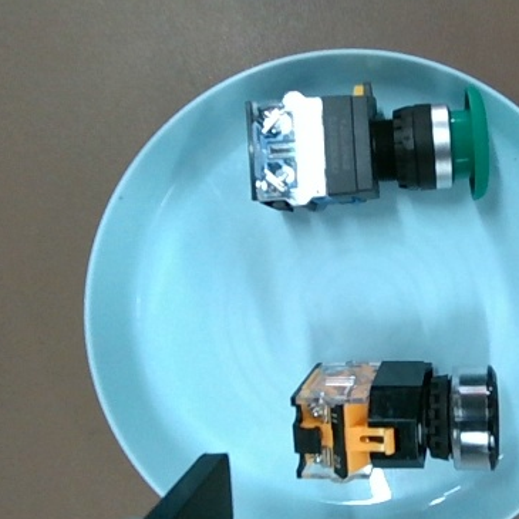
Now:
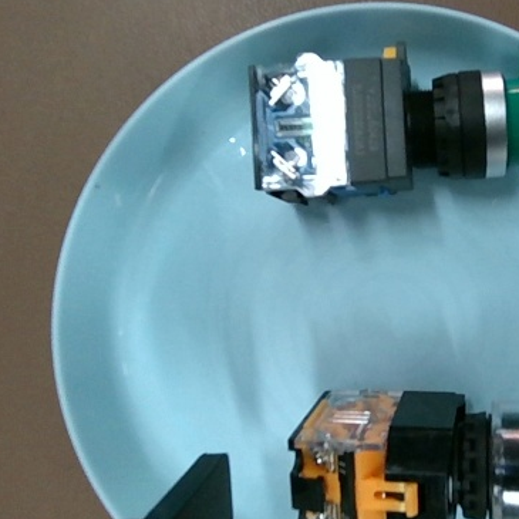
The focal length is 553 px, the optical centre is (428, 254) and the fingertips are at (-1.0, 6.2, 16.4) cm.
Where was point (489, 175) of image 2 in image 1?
[439, 187]
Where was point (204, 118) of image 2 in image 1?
[207, 142]
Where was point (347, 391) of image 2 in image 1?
[336, 363]
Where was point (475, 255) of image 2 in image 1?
[431, 251]
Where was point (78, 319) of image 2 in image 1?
[106, 307]
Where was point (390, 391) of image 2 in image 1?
[370, 362]
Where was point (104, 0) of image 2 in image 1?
[120, 42]
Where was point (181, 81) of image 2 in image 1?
[188, 113]
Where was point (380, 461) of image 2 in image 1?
[364, 411]
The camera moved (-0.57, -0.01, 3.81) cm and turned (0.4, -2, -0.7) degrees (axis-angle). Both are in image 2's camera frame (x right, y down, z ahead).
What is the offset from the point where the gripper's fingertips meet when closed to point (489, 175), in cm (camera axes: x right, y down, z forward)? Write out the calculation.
Match in image 1: (439, 187)
Lens distortion: small
Without the rotation = (439, 187) rotated by (-0.4, 2, 0.7) degrees = (459, 191)
Disparity in x = 459 - 489 = -30 px
Pixels from centre = 459 - 428 = 31 px
Depth = (focal length * move right - pixels from centre * move ahead) / disparity = (553 * (-0.57) - 31 * 3.81) / (-30) = (-315.21 - 118.11) / (-30) = -433.32 / (-30) = 14.4 cm
Right of the camera = (x - centre x) * depth / focal length = (489 - 428) * 14.4 / 553 = 1.6 cm
Down from the camera = (y - centre y) * depth / focal length = (175 - 254) * 14.4 / 553 = -2.1 cm
From the fingertips = (right, down, depth) - fingertips = (1.6, -2.1, 14.4) - (-1.0, 6.2, 16.4) = (2.6, -8.3, -2.0) cm
Between the fingers? no
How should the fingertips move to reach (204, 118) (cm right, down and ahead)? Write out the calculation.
Match in image 1: (207, 142)
Lens distortion: small
Without the rotation = (207, 142) rotated by (-0.4, 2, 0.7) degrees = (231, 145)
Disparity in x = 231 - 204 = 27 px
Pixels from centre = 231 - 428 = -197 px
Depth = (focal length * move right - pixels from centre * move ahead) / disparity = (553 * (-0.57) - (-197) * 3.81) / 27 = (-315.21 - (-750.57)) / 27 = 435.36 / 27 = 16.1 cm
Right of the camera = (x - centre x) * depth / focal length = (204 - 428) * 16.1 / 553 = -6.5 cm
Down from the camera = (y - centre y) * depth / focal length = (118 - 254) * 16.1 / 553 = -4.0 cm
From the fingertips = (right, down, depth) - fingertips = (-6.5, -4.0, 16.1) - (-1.0, 6.2, 16.4) = (-5.5, -10.2, -0.3) cm
Between the fingers? no
